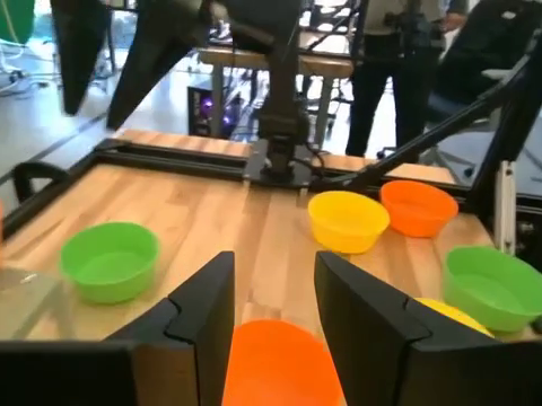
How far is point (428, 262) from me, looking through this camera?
0.563 meters from the camera.
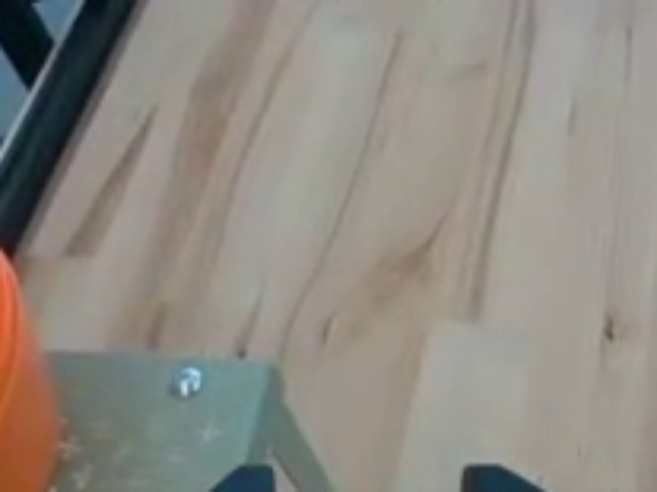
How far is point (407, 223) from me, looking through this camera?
0.484 meters from the camera.
